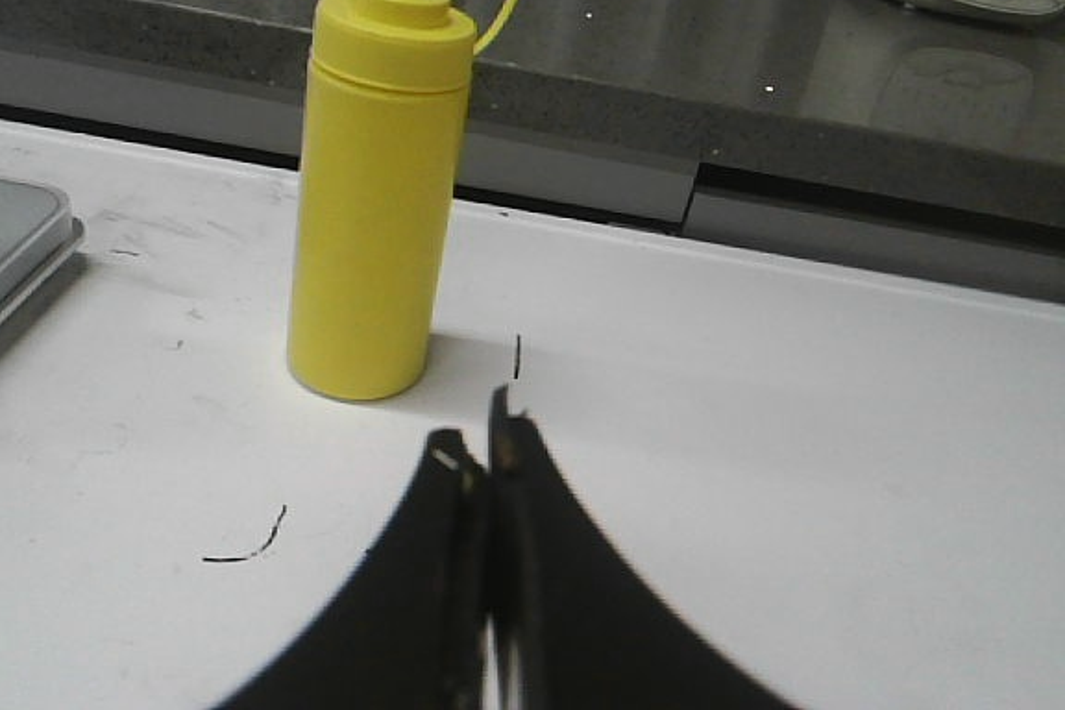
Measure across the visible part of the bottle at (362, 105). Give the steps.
Actual span ≈ 6.1 cm
Opposite edges: (308, 90), (463, 134)
Apparent span = √((463 − 308)² + (134 − 90)²) = 161 px
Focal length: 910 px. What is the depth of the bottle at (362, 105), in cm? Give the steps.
Depth = focal length × actual span ÷ apparent span = 910 × 6.1 ÷ 161 = 34.5 cm
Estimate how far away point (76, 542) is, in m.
0.311
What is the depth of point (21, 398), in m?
0.367
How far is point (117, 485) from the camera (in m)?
0.336
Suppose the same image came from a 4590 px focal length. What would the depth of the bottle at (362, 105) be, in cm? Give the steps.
Depth = focal length × actual span ÷ apparent span = 4590 × 6.1 ÷ 161 = 173.9 cm
